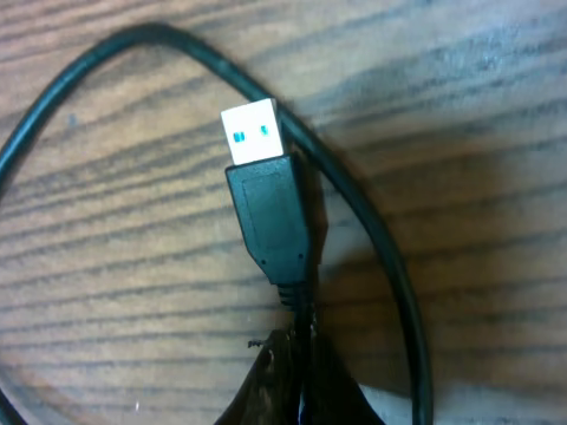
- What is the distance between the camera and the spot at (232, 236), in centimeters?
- 10.3 cm.
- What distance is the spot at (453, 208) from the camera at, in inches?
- 3.3 in.
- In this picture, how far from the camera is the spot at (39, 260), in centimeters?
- 12.7 cm.
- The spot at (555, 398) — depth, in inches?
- 3.2 in.
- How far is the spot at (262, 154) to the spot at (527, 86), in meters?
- 0.058 m.
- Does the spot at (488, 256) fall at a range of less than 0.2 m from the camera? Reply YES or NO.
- YES.
